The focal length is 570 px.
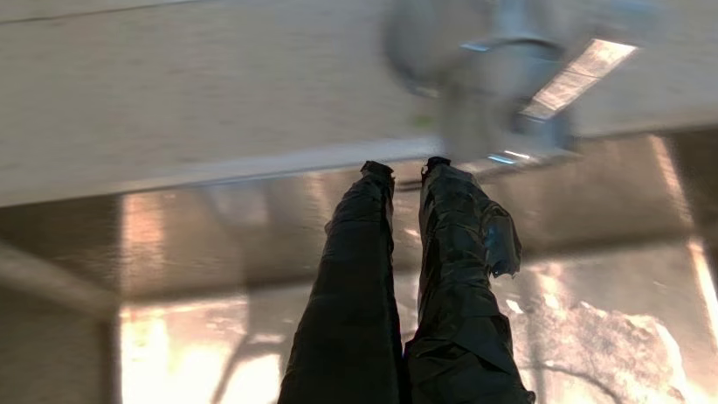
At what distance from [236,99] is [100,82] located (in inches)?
2.42

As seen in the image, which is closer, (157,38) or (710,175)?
(157,38)

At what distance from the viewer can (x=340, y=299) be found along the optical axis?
9.6 cm

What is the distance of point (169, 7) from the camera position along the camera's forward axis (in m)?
0.267

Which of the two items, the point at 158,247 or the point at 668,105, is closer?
the point at 668,105

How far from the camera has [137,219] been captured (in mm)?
280

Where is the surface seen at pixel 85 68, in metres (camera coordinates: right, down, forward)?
(-0.123, -0.059, 0.252)

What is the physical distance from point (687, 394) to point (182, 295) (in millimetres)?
374

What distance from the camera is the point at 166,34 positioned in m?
0.261

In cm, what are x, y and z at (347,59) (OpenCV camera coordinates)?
(-0.6, -6.3, 25.8)

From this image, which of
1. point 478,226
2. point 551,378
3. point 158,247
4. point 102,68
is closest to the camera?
point 478,226

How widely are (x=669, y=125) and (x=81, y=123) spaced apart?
256mm

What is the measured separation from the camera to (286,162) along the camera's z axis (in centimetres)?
24.2

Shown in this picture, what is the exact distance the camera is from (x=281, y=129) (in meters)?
0.246

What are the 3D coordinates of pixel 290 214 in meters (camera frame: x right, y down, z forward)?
(-0.037, 0.007, 0.298)

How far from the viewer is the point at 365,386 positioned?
0.261 ft

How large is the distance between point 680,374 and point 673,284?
0.216 feet

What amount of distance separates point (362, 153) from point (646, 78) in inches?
5.20

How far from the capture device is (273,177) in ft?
0.803

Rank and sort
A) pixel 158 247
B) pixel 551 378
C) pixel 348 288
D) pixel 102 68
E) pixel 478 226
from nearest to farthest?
pixel 348 288
pixel 478 226
pixel 102 68
pixel 158 247
pixel 551 378

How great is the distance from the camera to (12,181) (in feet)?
0.760

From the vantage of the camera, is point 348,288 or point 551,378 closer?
point 348,288

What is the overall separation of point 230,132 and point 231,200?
3.8 centimetres
